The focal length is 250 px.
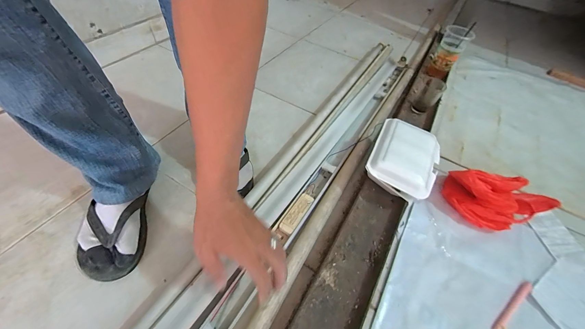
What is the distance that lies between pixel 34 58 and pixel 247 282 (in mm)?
419

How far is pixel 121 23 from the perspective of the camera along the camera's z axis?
2.665 feet

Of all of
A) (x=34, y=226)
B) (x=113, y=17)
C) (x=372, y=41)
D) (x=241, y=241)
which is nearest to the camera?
(x=241, y=241)

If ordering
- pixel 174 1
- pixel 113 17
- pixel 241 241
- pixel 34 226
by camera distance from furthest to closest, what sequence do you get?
pixel 113 17 > pixel 34 226 > pixel 241 241 > pixel 174 1

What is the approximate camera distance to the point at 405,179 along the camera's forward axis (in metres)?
0.478

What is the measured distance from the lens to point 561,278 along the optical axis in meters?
0.487

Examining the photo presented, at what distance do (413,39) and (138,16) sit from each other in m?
1.109

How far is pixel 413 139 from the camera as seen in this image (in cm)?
53.8

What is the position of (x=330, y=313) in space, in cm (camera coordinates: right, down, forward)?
(6.2, 24.1, 40.5)

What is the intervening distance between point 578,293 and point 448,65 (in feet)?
2.255

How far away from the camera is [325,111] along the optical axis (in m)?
0.699

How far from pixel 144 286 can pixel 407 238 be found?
1.674ft

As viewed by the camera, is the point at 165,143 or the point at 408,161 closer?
the point at 408,161

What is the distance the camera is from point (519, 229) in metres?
0.554

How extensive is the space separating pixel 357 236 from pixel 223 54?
1.325 feet

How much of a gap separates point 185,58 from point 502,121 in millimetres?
954

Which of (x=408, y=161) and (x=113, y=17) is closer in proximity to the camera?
(x=408, y=161)

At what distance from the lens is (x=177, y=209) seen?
53.6 cm

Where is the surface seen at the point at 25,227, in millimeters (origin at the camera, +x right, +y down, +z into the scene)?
(-514, 121, 482)

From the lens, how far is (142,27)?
0.874m

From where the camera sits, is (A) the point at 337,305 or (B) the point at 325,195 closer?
(A) the point at 337,305

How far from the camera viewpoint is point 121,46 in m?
0.842

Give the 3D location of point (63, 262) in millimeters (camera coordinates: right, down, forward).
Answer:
(-412, 175, 449)
